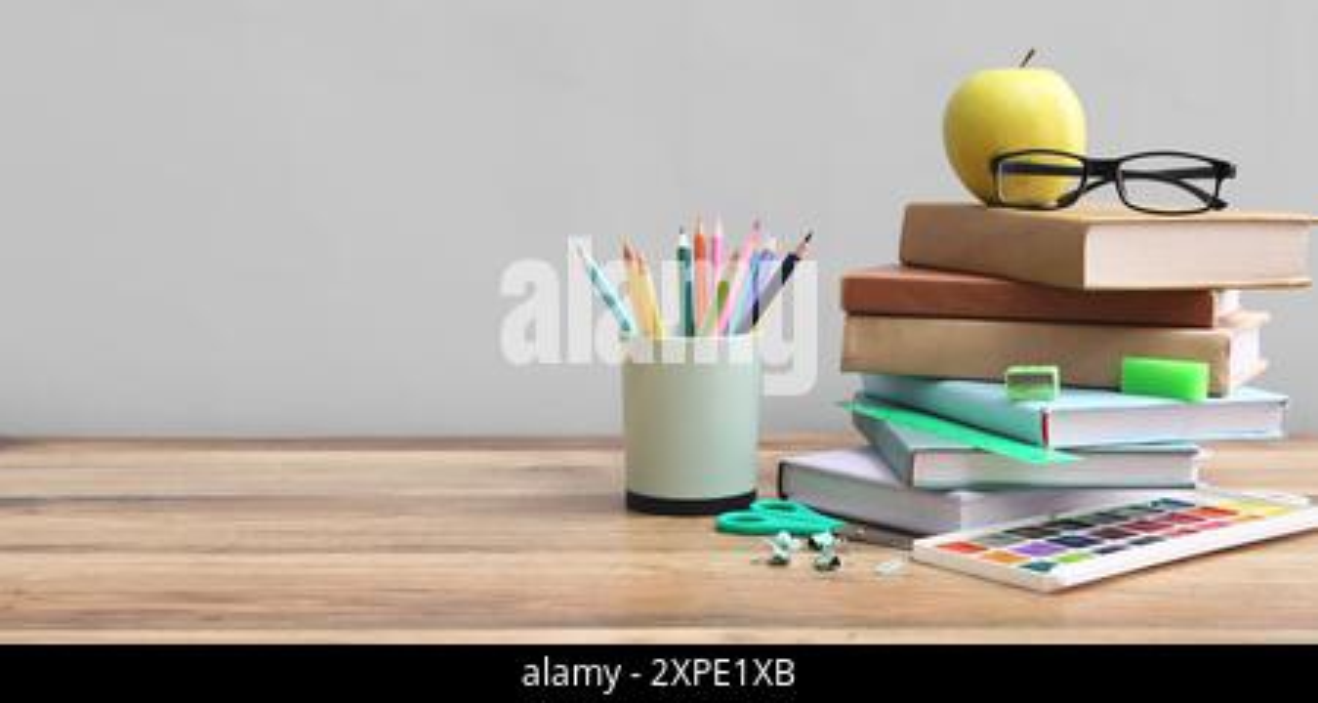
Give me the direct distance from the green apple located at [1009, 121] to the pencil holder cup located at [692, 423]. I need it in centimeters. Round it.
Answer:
26 centimeters
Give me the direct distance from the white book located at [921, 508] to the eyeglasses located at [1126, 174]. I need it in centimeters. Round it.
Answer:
22 centimeters
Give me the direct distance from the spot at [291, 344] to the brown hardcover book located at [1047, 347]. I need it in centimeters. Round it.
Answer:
56 centimeters
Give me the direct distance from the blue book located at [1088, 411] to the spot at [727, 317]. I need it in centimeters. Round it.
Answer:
20 centimeters
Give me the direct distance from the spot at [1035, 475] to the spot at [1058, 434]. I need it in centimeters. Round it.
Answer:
3 centimeters
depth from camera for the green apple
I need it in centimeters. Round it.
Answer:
140 centimeters
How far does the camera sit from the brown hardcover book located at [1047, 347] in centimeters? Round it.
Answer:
132 centimeters
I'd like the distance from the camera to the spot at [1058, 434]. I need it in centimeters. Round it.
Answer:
125 centimeters
